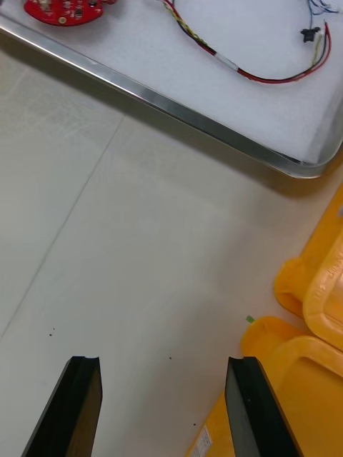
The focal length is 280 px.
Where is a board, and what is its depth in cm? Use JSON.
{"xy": [65, 11], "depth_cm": 22.8}
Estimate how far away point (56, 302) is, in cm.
24.4
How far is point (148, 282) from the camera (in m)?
0.248
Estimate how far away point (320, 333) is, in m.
0.194
